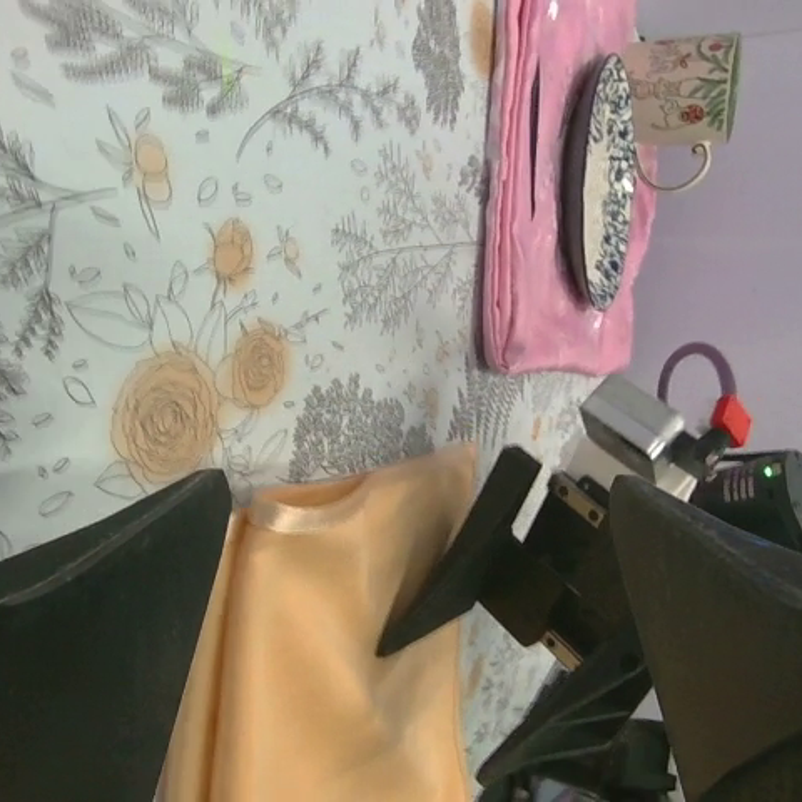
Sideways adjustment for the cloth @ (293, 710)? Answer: left: 1.9 in
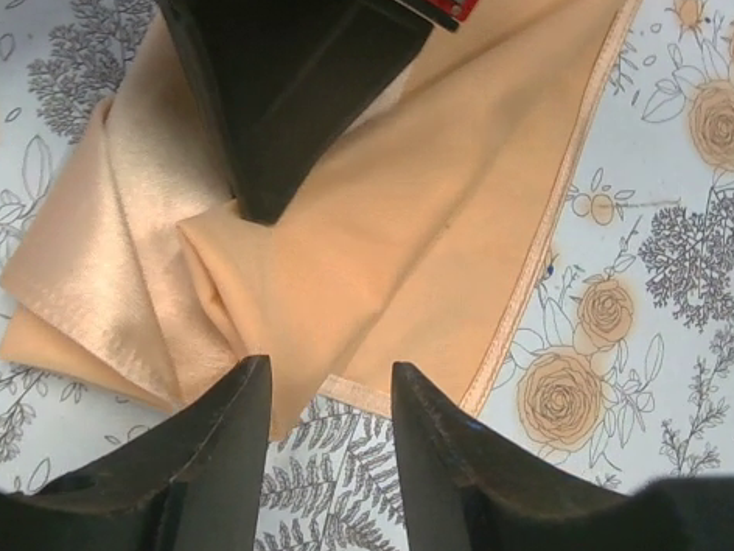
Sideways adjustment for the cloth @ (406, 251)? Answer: right: 1.1 in
